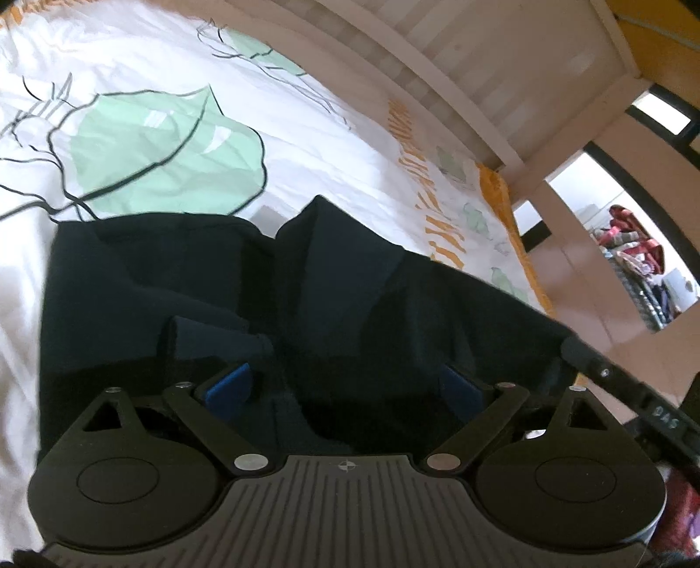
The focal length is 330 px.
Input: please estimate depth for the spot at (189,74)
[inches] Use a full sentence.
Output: Along the camera's viewing axis, the spot at (189,74) is 12.3 inches out.
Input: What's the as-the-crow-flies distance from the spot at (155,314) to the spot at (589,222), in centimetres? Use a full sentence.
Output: The actual distance between the spot at (155,314) and the spot at (589,222) is close to 185.3 centimetres.
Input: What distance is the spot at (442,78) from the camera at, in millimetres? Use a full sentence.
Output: Seen from the camera, the spot at (442,78) lies at a depth of 852 millimetres.
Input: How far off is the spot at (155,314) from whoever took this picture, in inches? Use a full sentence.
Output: In camera coordinates, the spot at (155,314) has a depth of 5.7 inches.
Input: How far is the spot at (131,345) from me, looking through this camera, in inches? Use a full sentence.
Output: In this image, the depth of the spot at (131,345) is roughly 5.0 inches.
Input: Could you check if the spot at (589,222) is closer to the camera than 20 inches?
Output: no
